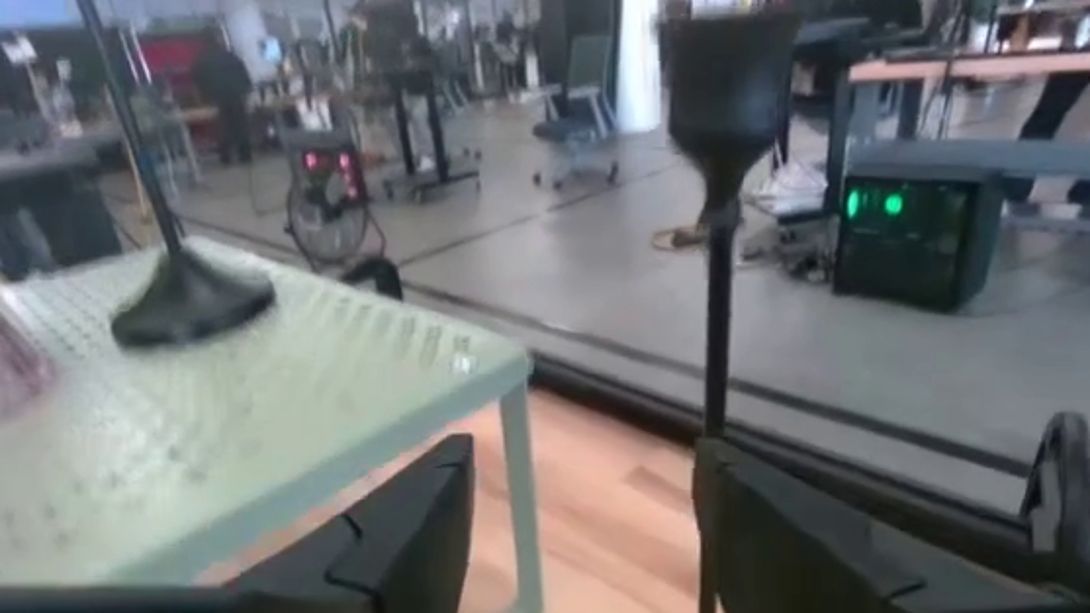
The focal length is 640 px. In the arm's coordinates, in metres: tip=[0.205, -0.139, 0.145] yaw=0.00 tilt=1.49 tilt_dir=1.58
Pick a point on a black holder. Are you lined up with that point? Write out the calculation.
Black holder: pixel (196, 302)
Spot straight below the gripper: (598, 595)
Error right in the image ≈ -0.149 m
Error up in the image ≈ 0.157 m
Image right, in the arm's axes = (cos(yaw), sin(yaw)) = (cos(0.00), sin(0.00)) = (1.000, 0.000)
Image up, in the arm's axes = (-sin(yaw), cos(yaw)) = (0.000, 1.000)
Move = error right × image right + error up × image up = -0.149 × (1.000, 0.000) + 0.157 × (0.000, 1.000) = (-0.149, 0.157) m
Target = tip + move = (0.205, -0.139) + (-0.149, 0.157) = (0.056, 0.018) m
Length of the move = √((-0.149)² + 0.157²) = 0.216 m
Lined up (within 0.02 m)? 0.216 ≥ 0.02, so no
